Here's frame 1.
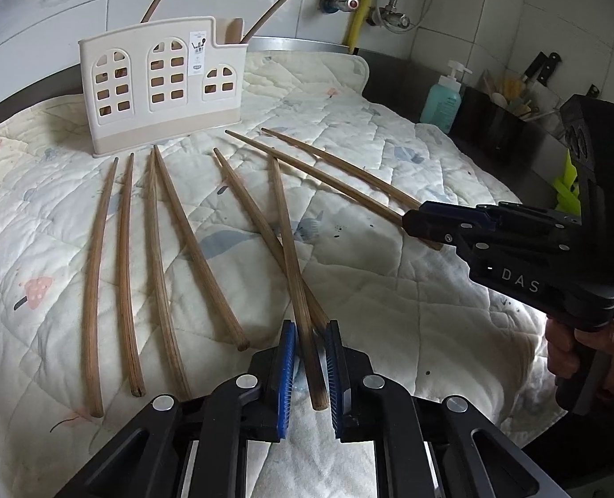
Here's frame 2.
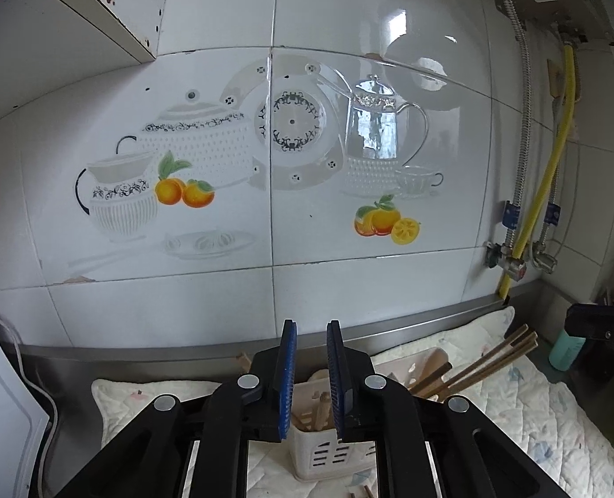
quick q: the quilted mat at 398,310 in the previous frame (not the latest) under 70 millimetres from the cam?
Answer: no
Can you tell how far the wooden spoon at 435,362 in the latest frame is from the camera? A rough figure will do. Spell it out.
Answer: two hundred eighty-seven millimetres
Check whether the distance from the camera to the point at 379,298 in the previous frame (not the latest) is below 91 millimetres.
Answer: no
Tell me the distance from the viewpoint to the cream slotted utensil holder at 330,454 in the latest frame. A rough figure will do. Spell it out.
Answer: two hundred twenty-two millimetres
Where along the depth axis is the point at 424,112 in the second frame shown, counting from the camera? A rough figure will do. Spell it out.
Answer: two hundred ninety-five millimetres
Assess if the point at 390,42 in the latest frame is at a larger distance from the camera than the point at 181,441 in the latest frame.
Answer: yes
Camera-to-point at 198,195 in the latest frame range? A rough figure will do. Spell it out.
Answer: two hundred seventy millimetres
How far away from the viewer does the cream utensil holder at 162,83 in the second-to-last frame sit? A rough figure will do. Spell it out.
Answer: two hundred twenty millimetres
